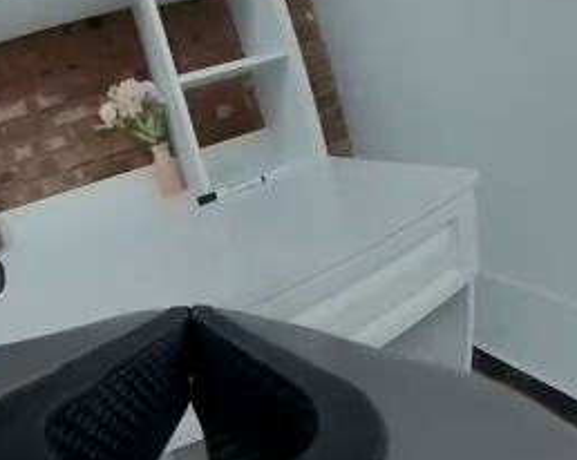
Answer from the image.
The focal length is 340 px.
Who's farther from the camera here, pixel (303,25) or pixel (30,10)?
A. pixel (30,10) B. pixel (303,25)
B
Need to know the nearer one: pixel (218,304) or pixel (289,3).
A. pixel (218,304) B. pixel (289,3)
A
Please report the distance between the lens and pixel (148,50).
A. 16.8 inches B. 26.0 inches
B
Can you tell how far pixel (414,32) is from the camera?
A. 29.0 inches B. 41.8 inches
A
